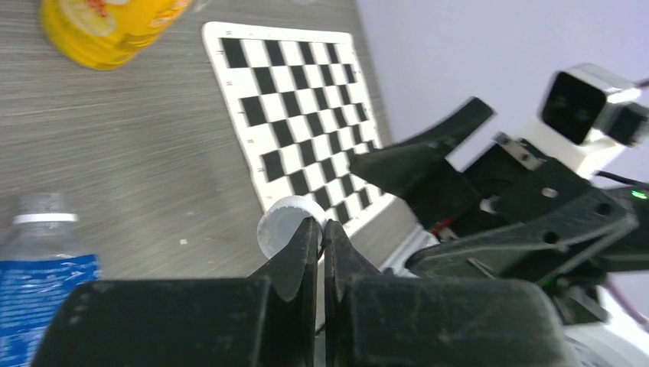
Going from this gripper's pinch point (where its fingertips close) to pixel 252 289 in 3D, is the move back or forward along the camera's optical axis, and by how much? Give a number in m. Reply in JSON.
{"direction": "back", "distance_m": 0.115}

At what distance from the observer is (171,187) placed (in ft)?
1.075

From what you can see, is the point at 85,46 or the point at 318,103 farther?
the point at 318,103

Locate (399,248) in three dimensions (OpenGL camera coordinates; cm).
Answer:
(15.4, -13.0, -67.4)

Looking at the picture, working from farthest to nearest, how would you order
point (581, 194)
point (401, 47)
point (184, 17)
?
point (401, 47), point (184, 17), point (581, 194)

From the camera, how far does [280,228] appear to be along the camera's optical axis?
147 millimetres

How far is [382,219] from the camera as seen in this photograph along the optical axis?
637mm

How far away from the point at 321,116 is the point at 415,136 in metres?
0.300

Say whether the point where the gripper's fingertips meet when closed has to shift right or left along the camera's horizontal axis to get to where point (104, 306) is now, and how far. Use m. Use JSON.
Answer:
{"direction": "left", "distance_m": 0.019}

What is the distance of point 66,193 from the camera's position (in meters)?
0.260

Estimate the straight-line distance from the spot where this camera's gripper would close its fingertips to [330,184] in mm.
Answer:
375

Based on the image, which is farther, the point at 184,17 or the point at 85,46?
the point at 184,17

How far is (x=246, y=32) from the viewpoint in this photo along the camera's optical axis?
43.2 cm

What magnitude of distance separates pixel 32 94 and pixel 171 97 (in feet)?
0.368

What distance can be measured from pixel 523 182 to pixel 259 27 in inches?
15.15

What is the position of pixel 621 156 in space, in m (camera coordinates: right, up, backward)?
(0.486, 0.046, -0.536)

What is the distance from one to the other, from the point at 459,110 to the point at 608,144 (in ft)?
0.321

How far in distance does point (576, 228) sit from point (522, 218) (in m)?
0.038

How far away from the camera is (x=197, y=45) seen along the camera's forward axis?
0.373 m

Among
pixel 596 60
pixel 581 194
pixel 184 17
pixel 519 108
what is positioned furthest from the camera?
pixel 519 108

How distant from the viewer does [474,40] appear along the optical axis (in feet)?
1.990

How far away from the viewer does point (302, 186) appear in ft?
1.556

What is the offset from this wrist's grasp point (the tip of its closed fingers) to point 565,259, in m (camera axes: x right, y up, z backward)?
(0.142, -0.025, -0.039)

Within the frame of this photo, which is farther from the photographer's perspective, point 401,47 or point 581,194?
point 401,47

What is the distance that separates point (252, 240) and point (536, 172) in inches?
11.66

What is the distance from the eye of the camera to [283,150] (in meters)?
0.455

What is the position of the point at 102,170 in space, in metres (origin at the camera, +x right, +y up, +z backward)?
(-0.191, 0.012, -0.282)
